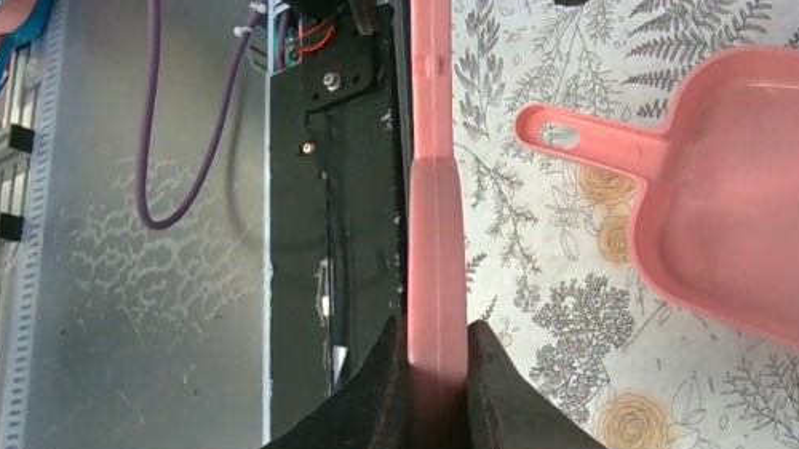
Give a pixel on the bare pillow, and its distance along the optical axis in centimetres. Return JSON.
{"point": null, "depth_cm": null}

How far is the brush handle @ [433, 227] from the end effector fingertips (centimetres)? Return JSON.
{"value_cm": 3.0}

